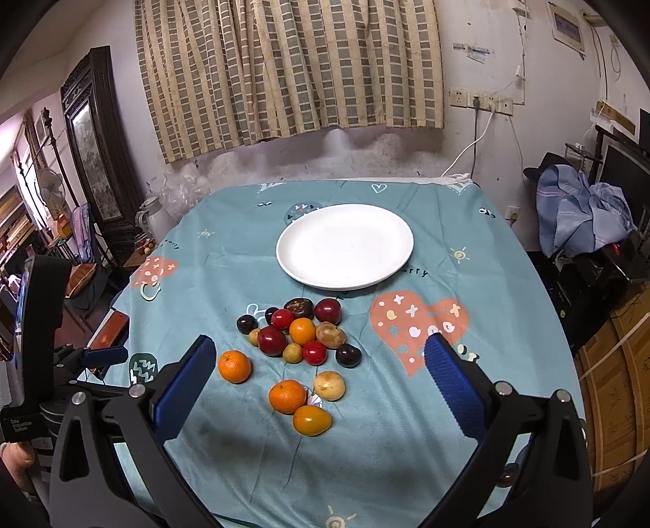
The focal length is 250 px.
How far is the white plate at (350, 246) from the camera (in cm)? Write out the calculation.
True size ≈ 25.4 cm
Opposite edges: (276, 247), (412, 247)
Apparent size = 412 − 276 = 136 px
Depth = focal length × true size ÷ apparent size = 250 × 25.4 ÷ 136 = 46.7 cm
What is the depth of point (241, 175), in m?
1.254
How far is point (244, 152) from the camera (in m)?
1.165
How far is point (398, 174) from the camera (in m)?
1.135
